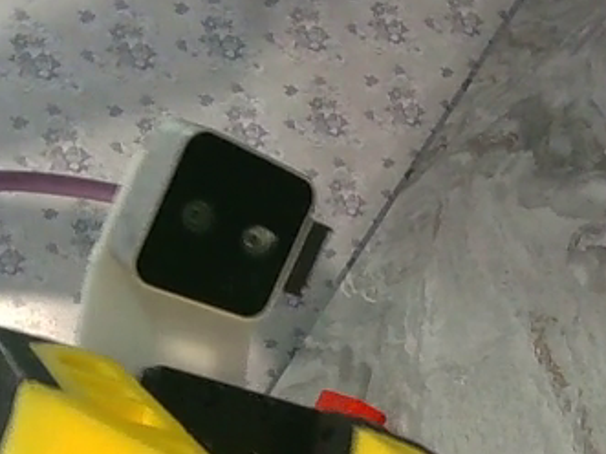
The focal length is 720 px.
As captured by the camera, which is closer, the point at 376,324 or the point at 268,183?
the point at 268,183

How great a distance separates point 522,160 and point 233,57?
313 millimetres

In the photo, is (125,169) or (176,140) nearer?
(176,140)

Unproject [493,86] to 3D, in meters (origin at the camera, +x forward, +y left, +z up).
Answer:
(0.684, -0.181, 0.131)

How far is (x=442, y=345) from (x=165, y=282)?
361 millimetres

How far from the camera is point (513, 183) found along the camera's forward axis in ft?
1.806

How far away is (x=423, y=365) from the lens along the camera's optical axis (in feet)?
1.677

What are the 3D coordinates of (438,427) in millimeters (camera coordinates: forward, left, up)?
(452, -88, -131)

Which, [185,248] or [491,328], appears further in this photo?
[491,328]

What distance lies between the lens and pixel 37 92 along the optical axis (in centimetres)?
68.4

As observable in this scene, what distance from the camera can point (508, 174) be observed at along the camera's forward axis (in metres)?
0.567

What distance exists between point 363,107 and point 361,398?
33.2 cm

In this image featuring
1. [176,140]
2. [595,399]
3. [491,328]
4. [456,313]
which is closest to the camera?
[176,140]

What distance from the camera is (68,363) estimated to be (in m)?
0.129

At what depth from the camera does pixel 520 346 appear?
0.430 metres

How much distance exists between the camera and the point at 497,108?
0.654 meters

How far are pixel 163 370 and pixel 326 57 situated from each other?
614 millimetres

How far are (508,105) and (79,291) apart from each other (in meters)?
0.440

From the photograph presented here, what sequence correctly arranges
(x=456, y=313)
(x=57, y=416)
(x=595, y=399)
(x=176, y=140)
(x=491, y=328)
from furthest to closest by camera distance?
(x=456, y=313), (x=491, y=328), (x=595, y=399), (x=176, y=140), (x=57, y=416)

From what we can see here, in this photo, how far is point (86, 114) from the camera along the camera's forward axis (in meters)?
0.697

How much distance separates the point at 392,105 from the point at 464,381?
1.279ft

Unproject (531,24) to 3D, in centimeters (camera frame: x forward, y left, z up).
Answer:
(69.2, -21.9, 19.2)

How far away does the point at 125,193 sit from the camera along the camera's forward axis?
0.183m
